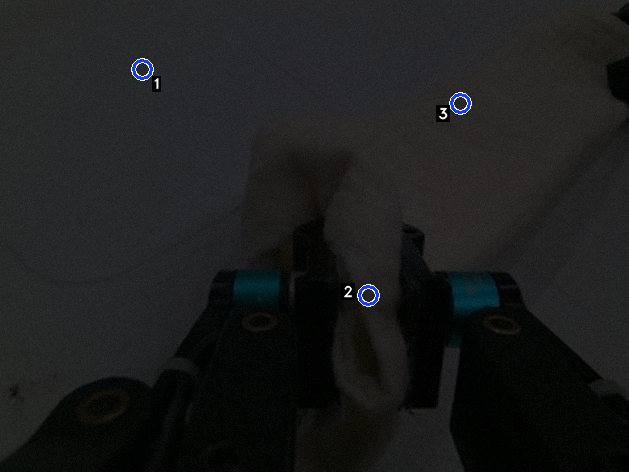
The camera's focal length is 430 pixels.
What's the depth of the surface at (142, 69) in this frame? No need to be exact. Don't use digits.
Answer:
Twenty-one centimetres.
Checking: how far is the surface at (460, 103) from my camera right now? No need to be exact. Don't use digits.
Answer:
Nineteen centimetres.
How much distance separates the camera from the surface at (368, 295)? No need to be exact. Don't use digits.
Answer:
Eight centimetres.
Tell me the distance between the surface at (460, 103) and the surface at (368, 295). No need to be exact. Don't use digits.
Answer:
Fourteen centimetres.
